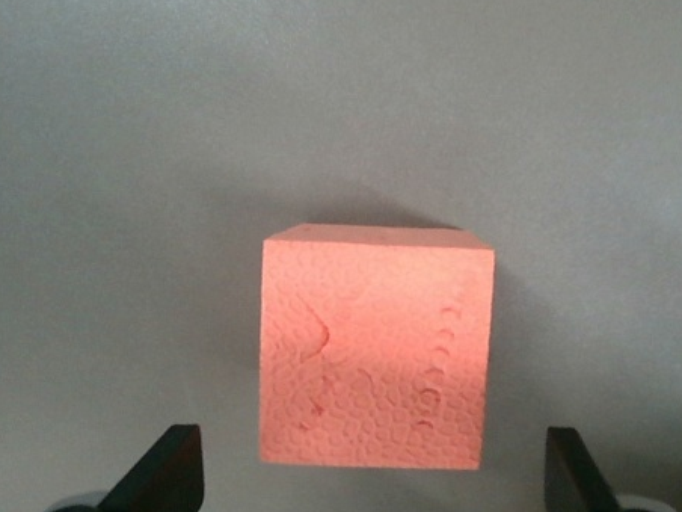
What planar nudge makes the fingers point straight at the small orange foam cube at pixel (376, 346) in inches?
right by 0.1 inches / up by 1.4 inches
